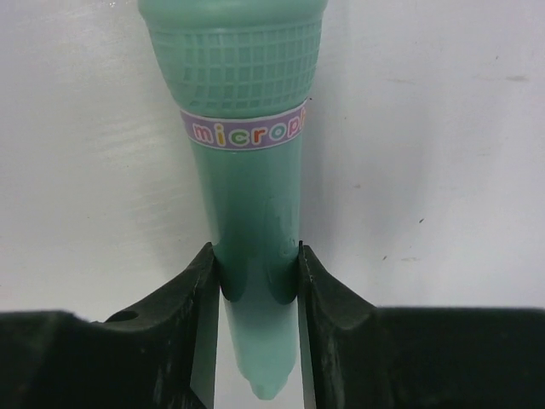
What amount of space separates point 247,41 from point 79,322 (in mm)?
58

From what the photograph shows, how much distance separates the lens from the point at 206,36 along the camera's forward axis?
66mm

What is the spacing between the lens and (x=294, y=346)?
150 mm

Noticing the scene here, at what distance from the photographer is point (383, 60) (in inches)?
4.56

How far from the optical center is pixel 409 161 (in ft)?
0.457

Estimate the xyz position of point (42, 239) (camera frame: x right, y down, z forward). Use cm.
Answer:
(-10.0, 1.4, 14.2)

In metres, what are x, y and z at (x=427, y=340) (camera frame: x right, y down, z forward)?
(0.015, 0.013, 0.032)

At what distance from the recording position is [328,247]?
16.1 cm

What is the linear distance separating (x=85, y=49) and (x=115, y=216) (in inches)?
2.53

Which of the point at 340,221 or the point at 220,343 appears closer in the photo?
the point at 220,343

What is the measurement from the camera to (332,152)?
13.3 centimetres

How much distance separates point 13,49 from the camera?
10.3 centimetres

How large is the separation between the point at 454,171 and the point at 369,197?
0.038m

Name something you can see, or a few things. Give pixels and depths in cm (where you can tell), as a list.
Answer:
- lettered label band [247,129]
- teal-green microphone [251,170]: 9.0 cm

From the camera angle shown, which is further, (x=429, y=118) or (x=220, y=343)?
(x=429, y=118)

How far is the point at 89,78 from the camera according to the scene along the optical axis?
0.359 feet

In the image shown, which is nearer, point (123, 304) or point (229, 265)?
point (229, 265)

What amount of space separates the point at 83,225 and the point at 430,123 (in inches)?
5.84
